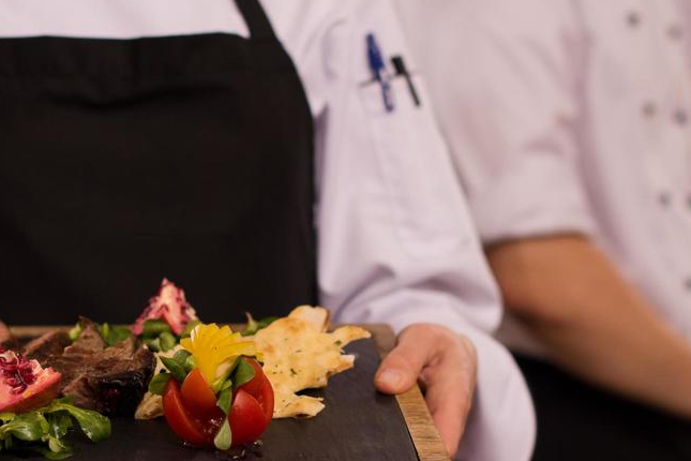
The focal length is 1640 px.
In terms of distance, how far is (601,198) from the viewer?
7.37 feet

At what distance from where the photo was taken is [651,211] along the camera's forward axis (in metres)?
2.25

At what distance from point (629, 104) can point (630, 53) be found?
0.23ft

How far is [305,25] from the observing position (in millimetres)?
1550

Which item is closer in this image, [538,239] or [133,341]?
[133,341]

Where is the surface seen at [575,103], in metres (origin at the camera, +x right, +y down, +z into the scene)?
(0.30, -0.17, 2.22)

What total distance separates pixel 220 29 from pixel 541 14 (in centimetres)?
72

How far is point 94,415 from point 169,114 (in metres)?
0.38

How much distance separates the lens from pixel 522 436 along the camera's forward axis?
4.95 ft

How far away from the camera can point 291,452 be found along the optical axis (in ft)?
3.71

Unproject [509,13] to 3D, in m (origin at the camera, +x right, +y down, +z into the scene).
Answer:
(0.21, -0.27, 2.12)

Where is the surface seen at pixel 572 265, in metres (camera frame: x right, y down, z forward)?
(0.28, 0.04, 2.09)

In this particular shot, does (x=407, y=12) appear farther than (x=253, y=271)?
Yes

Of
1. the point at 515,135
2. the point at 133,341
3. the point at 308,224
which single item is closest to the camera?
the point at 133,341

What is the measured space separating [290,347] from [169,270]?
233mm

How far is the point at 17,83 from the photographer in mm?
1427

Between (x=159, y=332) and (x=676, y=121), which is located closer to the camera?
(x=159, y=332)

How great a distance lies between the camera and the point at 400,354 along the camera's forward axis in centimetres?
131

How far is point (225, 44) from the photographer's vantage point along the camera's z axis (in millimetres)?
1486

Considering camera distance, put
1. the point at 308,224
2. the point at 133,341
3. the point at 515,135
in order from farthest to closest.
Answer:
the point at 515,135, the point at 308,224, the point at 133,341

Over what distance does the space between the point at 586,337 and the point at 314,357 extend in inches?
36.3

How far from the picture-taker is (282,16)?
1542mm

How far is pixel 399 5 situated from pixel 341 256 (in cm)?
72
